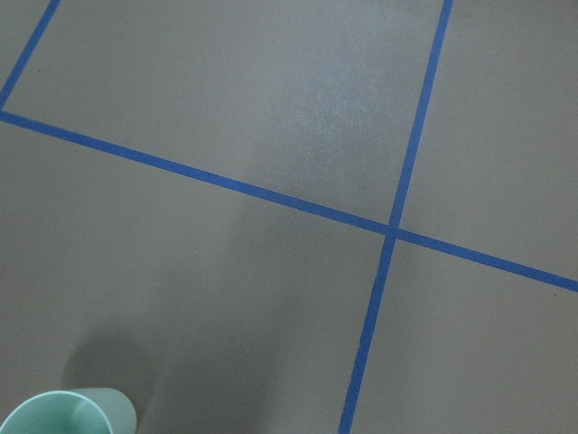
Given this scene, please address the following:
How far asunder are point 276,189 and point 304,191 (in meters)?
0.03

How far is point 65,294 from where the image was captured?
366mm

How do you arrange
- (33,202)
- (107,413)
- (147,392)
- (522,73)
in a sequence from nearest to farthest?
1. (107,413)
2. (147,392)
3. (33,202)
4. (522,73)

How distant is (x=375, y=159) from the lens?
411 mm

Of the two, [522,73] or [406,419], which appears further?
[522,73]

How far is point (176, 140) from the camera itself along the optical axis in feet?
1.33

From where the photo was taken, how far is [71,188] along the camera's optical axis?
1.279 ft

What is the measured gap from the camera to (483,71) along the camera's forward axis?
0.44m

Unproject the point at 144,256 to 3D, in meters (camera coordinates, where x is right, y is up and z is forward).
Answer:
(-0.131, -0.037, 0.377)

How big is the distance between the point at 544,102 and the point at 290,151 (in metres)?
0.27

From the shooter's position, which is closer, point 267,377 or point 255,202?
point 267,377

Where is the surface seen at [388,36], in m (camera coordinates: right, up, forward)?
(0.107, 0.192, 0.447)

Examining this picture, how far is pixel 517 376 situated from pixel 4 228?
47.8cm

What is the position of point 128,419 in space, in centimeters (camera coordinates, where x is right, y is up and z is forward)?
(-12.3, -15.6, 31.8)

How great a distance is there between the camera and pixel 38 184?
389 mm

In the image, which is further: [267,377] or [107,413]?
[267,377]

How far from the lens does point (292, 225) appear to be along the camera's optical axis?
0.39 meters

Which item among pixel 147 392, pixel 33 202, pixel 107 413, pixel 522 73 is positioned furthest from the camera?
pixel 522 73

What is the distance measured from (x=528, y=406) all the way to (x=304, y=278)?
22.3 centimetres

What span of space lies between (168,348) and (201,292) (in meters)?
0.05

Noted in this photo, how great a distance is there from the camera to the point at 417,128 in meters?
0.42

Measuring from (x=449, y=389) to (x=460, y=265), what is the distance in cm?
11.0

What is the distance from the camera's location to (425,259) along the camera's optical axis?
1.274 ft
